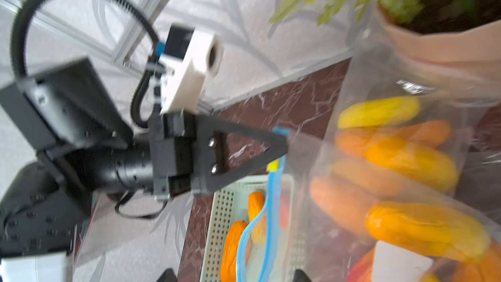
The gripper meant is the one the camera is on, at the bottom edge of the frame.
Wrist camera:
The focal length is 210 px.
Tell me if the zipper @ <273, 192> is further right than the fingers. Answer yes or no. Yes
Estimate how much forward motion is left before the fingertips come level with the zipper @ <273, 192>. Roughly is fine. 89mm
